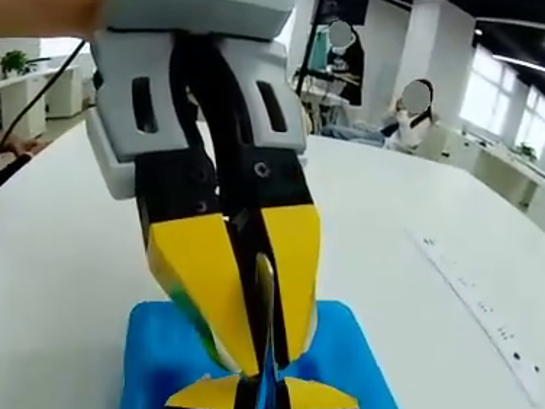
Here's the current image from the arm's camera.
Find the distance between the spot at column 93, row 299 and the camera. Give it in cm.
Approx. 19.6 cm
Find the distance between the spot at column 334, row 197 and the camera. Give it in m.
Approx. 0.443 m
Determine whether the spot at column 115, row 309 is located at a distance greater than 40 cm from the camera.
No
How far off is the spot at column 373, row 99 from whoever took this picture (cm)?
Approx. 425.8 cm
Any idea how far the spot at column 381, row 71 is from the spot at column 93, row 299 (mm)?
Approx. 4769 mm
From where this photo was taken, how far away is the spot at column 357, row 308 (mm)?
Approx. 246 mm
